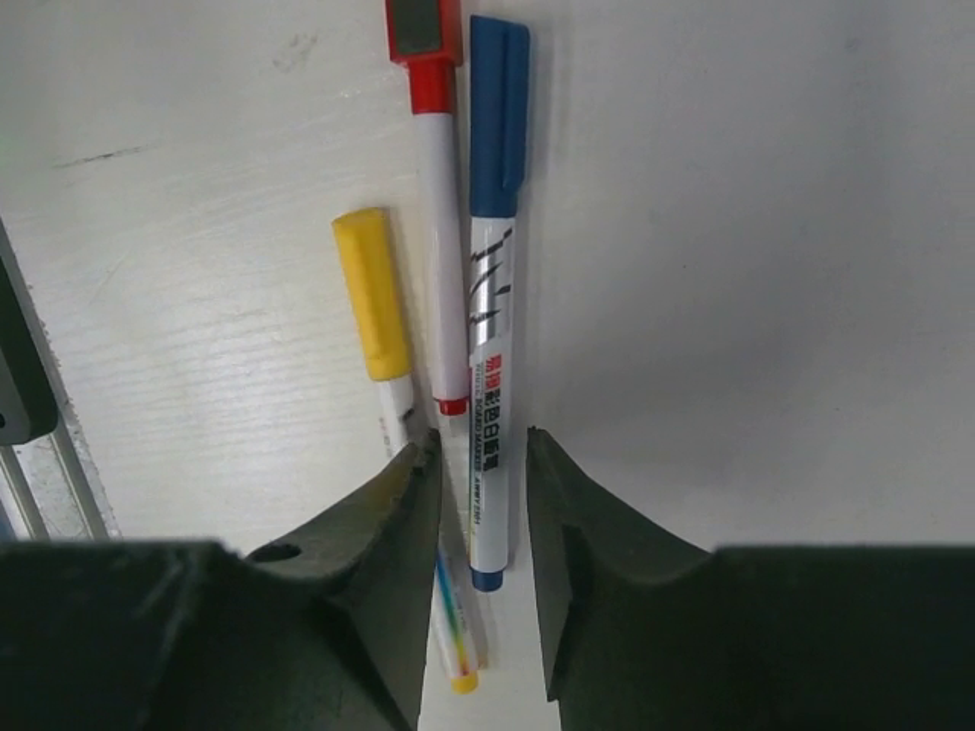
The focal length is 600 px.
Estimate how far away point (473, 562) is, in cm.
15.9
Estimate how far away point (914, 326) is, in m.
0.123
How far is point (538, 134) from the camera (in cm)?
13.0
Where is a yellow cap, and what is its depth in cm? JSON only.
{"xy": [360, 232], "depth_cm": 14.0}
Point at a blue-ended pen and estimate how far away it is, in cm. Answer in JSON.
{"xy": [498, 44], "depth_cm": 11.9}
